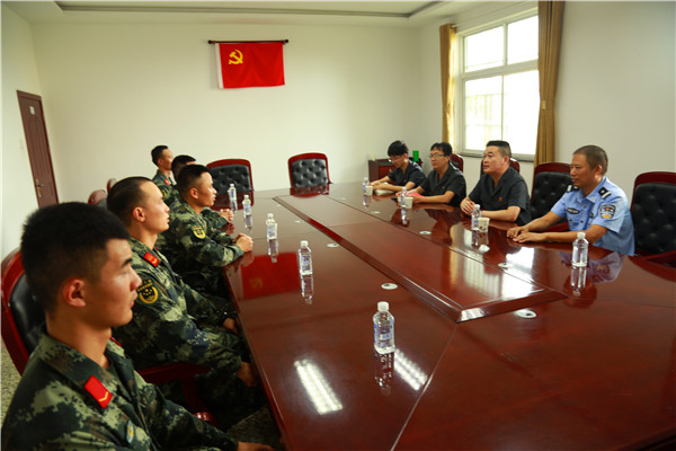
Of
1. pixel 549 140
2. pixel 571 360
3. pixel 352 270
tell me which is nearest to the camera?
pixel 571 360

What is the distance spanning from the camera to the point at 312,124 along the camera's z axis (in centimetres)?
698

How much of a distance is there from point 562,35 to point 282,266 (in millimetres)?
4394

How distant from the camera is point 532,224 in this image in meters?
2.55

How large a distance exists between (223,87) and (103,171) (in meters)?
2.11

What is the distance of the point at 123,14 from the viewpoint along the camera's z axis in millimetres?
5461

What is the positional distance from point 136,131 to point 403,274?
18.5 ft

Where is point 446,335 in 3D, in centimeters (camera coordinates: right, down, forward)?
(33, 33, 132)

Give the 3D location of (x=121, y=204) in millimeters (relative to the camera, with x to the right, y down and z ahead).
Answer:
(-801, -77, 1604)

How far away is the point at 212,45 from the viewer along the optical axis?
6332 mm

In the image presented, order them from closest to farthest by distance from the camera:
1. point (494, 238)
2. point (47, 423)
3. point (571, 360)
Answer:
point (47, 423) → point (571, 360) → point (494, 238)

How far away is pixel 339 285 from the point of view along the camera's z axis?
178 centimetres

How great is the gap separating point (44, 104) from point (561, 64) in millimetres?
6491

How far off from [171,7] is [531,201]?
481cm

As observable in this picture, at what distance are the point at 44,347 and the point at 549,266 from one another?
5.96 feet

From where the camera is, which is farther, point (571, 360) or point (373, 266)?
point (373, 266)

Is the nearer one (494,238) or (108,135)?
(494,238)

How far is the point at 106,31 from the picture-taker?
5.92 meters

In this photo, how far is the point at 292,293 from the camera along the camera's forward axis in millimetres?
1727

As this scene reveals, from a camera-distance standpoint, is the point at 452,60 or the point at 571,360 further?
the point at 452,60

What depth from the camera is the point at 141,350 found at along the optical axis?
4.88ft

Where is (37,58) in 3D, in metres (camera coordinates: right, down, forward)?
(-3.95, -2.20, 5.71)

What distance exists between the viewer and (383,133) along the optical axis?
7363 millimetres
